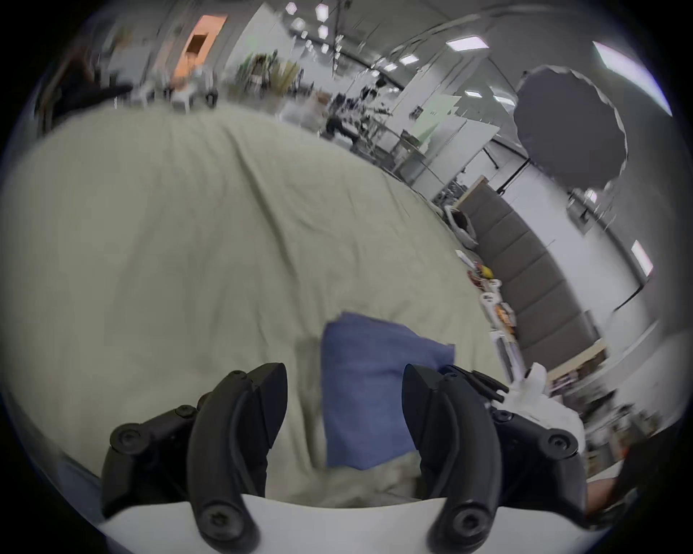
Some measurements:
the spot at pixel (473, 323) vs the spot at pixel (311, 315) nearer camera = spot at pixel (311, 315)
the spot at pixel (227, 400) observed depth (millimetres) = 61
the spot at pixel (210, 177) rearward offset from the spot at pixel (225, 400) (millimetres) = 203
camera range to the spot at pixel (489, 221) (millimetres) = 951
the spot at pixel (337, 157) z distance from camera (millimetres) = 706
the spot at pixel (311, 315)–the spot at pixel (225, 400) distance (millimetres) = 164
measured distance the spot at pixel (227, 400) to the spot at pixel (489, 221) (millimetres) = 1287
